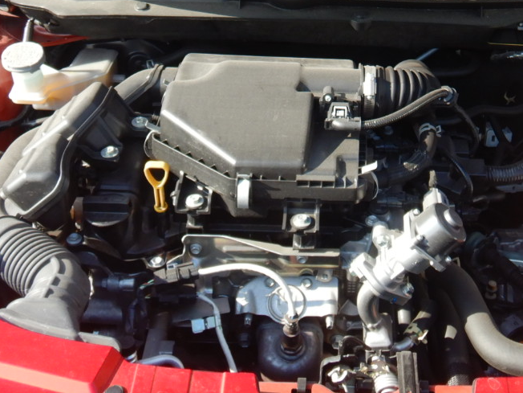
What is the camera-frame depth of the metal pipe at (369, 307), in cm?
103.0
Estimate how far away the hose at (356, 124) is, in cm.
113.0
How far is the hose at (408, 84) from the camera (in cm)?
117.5
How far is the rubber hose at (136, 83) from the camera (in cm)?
116.5
